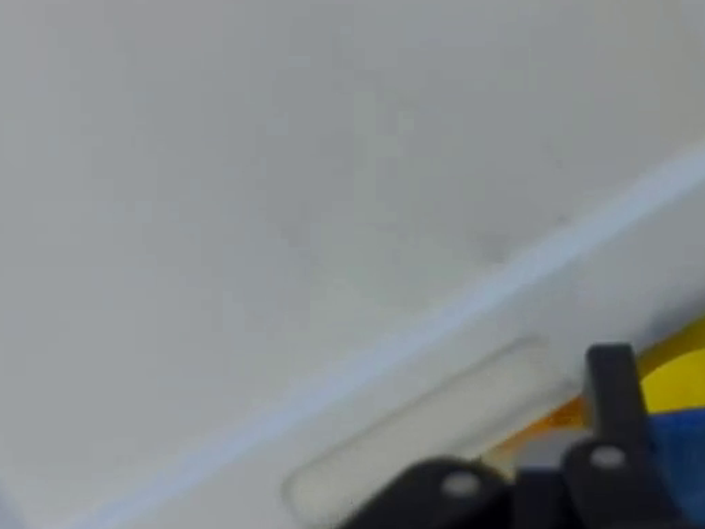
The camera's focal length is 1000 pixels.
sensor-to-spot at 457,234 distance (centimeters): 18.9
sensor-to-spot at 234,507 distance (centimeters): 19.6
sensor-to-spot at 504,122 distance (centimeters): 18.4
